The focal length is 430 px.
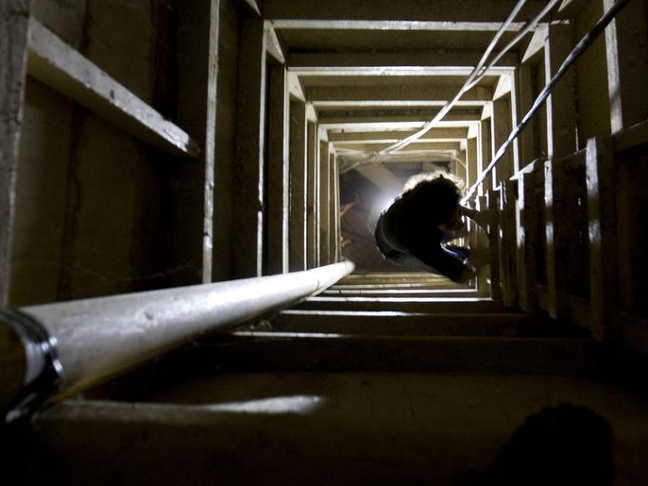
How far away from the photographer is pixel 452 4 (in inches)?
155

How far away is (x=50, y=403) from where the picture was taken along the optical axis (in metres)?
1.39

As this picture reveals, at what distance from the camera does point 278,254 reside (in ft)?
15.3

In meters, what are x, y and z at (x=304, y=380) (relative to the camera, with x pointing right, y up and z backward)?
(-0.08, -0.65, -2.17)

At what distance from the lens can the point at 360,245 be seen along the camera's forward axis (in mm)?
13852

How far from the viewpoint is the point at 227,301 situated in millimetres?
2113

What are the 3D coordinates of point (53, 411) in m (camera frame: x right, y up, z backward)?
(-0.76, -0.47, -1.37)

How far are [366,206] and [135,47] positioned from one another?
509 inches

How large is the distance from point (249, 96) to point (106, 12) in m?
1.90

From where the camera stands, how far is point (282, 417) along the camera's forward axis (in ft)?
4.37

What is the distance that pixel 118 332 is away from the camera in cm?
135

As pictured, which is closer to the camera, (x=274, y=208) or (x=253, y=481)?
(x=253, y=481)

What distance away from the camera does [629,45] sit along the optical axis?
2.58 m

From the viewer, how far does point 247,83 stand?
161 inches

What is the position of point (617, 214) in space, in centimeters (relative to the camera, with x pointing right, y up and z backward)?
(153, 15, -212)

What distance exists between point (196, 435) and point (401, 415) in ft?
2.52

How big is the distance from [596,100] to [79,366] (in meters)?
4.08

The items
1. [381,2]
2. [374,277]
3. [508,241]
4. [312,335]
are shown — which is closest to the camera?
[312,335]

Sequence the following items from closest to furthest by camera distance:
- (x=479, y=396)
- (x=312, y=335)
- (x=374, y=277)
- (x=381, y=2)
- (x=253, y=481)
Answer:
1. (x=253, y=481)
2. (x=479, y=396)
3. (x=312, y=335)
4. (x=381, y=2)
5. (x=374, y=277)

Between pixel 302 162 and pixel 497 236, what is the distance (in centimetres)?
306

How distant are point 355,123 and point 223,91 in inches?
140

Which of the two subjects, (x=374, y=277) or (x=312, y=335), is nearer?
(x=312, y=335)

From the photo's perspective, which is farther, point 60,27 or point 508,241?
point 508,241
